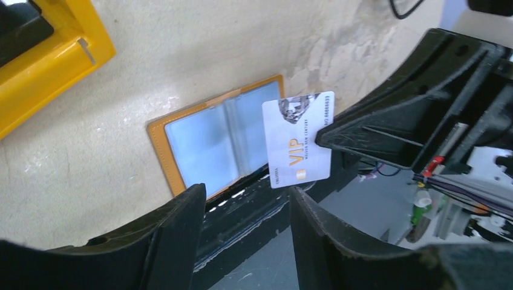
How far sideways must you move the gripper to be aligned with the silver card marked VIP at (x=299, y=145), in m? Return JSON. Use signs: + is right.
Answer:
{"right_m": 0.039}
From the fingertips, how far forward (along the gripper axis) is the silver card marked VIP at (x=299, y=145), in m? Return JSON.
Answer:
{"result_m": 0.057}
